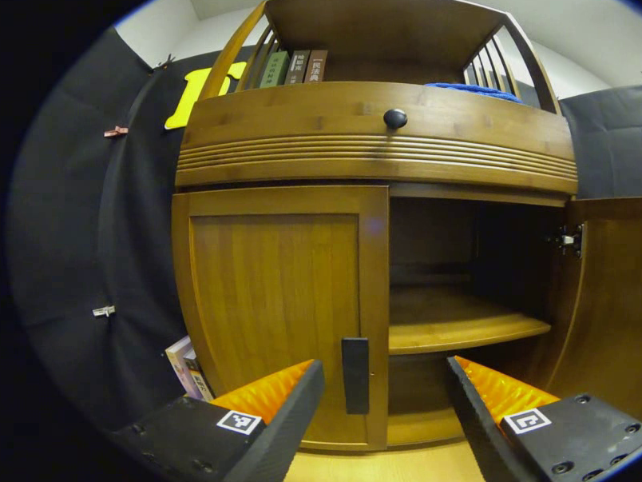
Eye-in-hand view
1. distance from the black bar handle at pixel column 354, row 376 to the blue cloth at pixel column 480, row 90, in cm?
Roughly 55.2 cm.
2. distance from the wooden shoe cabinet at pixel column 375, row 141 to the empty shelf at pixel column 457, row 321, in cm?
Roughly 32.9 cm.
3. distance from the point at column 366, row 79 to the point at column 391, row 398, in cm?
Roughly 101.9 cm.
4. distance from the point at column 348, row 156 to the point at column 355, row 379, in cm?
Roughly 30.5 cm.
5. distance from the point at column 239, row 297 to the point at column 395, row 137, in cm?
Roughly 29.7 cm.
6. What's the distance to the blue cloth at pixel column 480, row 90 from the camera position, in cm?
Roughly 31.3 cm.
